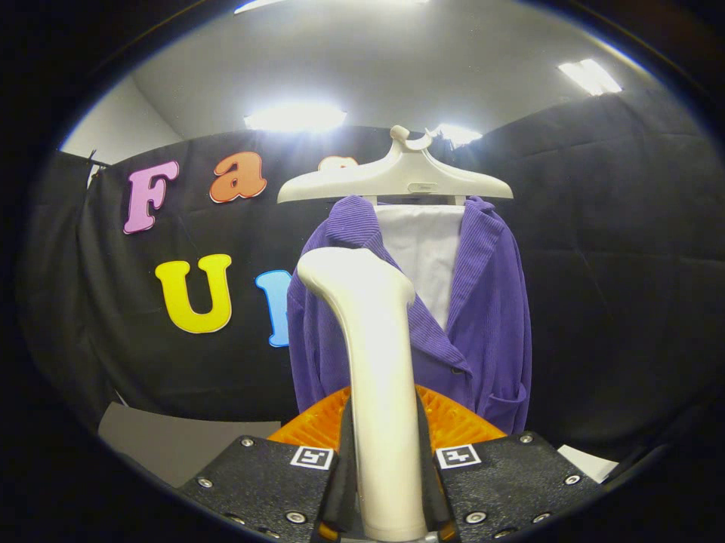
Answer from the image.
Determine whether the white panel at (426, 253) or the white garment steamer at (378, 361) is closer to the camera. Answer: The white garment steamer is nearer the lens.
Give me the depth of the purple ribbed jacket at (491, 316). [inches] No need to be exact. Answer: 12 inches.
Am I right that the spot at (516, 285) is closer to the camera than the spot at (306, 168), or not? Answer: yes
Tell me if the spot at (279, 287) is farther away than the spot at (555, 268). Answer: yes
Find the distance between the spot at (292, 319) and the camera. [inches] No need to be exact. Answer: 12 inches.
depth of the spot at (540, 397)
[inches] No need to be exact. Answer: It's about 23 inches away.
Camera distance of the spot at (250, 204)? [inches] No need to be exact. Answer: Looks like 31 inches.
